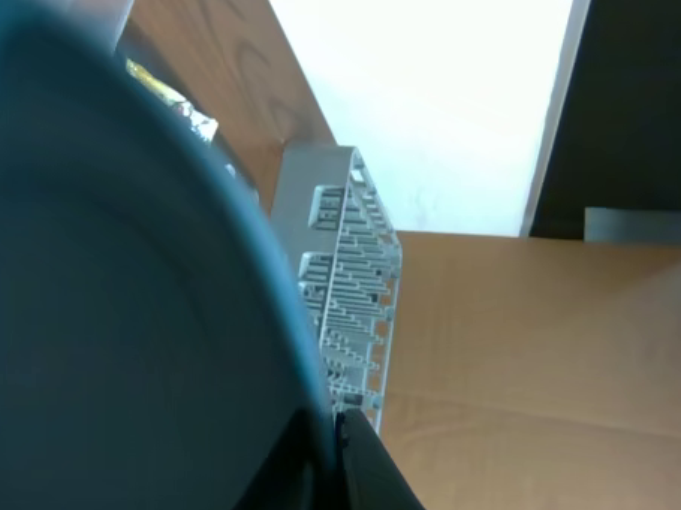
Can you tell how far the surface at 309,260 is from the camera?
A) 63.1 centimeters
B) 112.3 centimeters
A

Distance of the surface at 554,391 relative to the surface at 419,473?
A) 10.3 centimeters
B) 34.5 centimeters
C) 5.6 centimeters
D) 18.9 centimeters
B

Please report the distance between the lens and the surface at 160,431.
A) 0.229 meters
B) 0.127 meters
B

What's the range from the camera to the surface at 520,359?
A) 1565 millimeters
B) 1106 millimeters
B

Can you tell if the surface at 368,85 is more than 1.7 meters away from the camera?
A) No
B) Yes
A

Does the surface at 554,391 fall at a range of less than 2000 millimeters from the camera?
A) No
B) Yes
B

